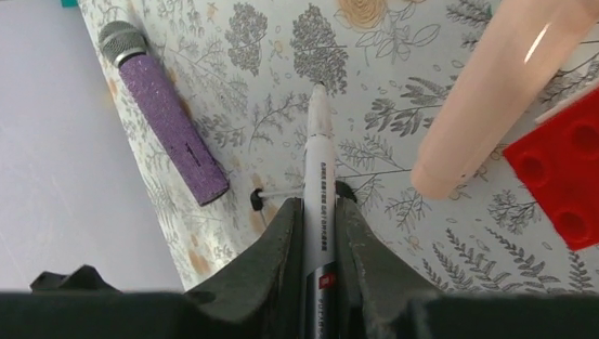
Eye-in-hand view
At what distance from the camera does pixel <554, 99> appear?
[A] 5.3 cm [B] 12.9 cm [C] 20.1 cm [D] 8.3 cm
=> C
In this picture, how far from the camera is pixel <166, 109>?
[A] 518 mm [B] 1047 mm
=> A
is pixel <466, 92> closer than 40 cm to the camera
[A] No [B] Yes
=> B
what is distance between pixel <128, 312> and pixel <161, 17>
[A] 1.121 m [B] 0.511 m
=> B
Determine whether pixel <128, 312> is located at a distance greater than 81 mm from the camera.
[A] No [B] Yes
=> A
